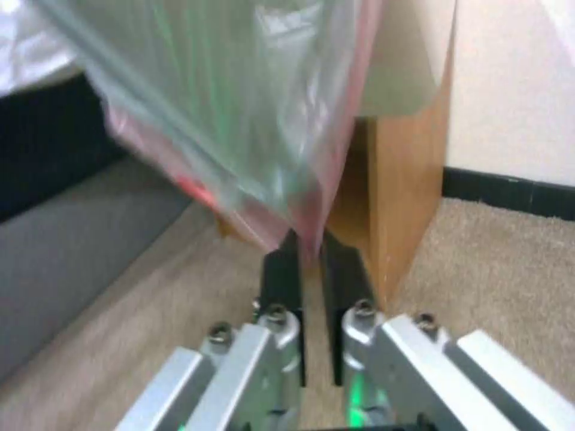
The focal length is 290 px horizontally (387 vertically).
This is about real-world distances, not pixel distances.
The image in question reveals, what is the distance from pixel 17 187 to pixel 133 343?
0.259 meters

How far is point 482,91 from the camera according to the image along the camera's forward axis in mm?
527

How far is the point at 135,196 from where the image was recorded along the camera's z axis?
670 millimetres

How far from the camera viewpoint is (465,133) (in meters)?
0.570

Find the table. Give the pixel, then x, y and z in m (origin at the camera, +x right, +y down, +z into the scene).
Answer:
(407, 197), at (0.190, -0.024, 0.461)

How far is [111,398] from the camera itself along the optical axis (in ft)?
1.451

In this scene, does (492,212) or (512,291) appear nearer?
(512,291)

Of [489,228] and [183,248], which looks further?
[183,248]

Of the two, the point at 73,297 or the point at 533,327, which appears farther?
the point at 73,297

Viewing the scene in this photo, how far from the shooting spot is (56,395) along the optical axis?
458 millimetres

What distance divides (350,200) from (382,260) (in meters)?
0.162

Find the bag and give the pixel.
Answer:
(251, 114)

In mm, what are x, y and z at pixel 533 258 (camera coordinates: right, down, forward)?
(385, 48, 452)

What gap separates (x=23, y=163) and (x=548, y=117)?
2.796 ft

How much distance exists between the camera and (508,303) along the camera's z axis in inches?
16.16

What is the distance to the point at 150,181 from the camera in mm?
705

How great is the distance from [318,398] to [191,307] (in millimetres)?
272

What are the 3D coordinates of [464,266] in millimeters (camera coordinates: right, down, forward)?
(291, 59, 476)

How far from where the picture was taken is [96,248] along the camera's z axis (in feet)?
1.936
